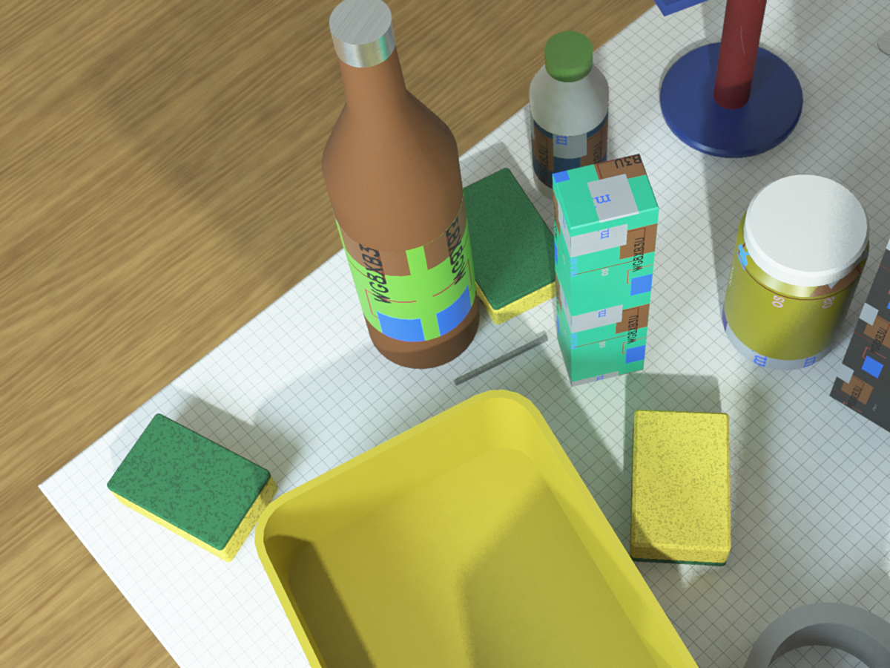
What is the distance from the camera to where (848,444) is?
33.39 inches

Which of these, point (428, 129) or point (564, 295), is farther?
point (564, 295)

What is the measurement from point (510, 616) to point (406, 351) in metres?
0.181

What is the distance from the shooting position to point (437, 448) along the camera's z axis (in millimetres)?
822

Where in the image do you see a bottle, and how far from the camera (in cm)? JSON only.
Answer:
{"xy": [398, 200], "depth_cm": 72.7}

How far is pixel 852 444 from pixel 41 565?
1110mm

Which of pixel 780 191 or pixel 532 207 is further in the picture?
pixel 532 207

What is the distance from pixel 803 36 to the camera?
3.271ft

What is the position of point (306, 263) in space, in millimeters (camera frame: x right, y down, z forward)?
(-184, -94, 1813)

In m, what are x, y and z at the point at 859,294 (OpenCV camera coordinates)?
(0.273, -0.026, 0.896)

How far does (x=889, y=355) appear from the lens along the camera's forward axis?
0.781m

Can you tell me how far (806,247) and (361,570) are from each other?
12.88 inches

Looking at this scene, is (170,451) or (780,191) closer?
(780,191)

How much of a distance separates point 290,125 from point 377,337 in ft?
3.588

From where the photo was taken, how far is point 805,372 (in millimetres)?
873

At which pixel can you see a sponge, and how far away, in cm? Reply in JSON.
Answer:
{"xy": [680, 488], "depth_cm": 81.2}

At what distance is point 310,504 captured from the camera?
797 millimetres

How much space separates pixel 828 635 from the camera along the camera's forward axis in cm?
77.3

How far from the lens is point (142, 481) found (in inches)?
33.27
